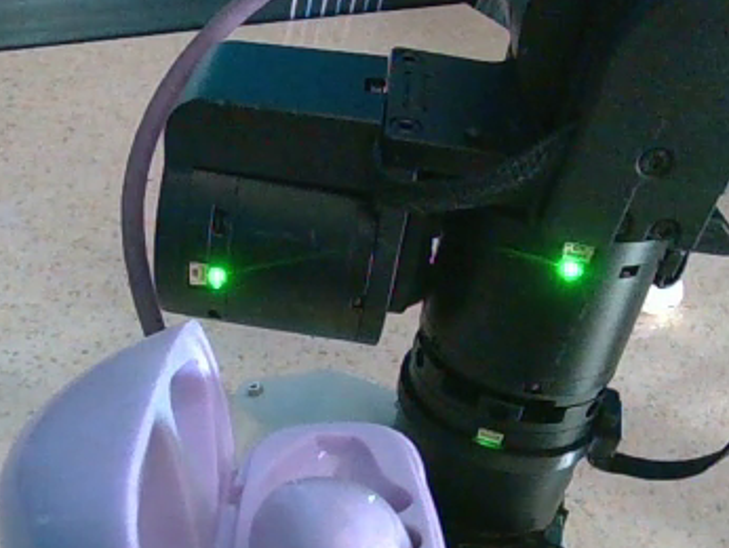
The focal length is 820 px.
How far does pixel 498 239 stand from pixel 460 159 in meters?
0.03

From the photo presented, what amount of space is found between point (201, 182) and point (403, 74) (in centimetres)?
5.5

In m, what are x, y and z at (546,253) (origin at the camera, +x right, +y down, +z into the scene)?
(0.042, -0.004, 0.192)

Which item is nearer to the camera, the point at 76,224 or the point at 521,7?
the point at 521,7

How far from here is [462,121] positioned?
0.19 meters

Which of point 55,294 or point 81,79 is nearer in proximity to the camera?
point 55,294

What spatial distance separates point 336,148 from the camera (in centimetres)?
18.8

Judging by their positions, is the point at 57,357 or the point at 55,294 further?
the point at 55,294

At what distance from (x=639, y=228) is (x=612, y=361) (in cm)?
5.8

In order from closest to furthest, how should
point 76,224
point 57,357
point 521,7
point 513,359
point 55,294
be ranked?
point 521,7, point 513,359, point 57,357, point 55,294, point 76,224

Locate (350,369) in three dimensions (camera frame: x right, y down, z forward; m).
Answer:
(-0.007, 0.051, 0.432)

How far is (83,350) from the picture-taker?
39.8 cm

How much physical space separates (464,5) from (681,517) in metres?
0.66

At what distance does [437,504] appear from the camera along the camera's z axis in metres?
0.24

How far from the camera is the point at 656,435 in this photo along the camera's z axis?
450 mm

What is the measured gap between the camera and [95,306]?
0.42 m

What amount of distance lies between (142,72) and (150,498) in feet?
2.00

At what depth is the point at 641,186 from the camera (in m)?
0.16

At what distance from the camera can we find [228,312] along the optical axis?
0.20 metres

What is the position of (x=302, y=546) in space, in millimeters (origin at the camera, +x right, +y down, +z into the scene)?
(-5, 21, 61)

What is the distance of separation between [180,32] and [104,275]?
0.33 metres

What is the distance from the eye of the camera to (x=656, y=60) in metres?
0.14

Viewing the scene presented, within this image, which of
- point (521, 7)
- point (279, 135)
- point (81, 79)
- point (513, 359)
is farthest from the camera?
point (81, 79)
